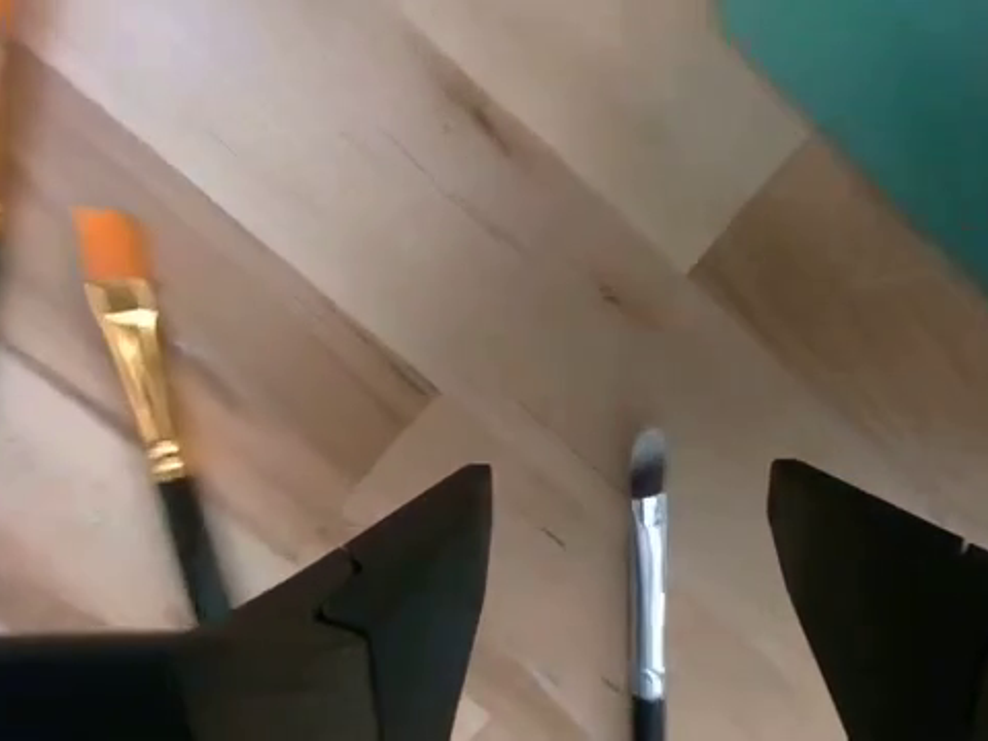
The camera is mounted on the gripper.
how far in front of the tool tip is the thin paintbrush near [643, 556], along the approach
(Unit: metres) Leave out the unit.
0.009
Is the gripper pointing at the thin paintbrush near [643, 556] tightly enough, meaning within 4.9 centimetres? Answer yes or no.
yes
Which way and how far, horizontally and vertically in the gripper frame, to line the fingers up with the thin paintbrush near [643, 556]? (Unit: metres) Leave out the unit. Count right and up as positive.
(0.002, -0.021)
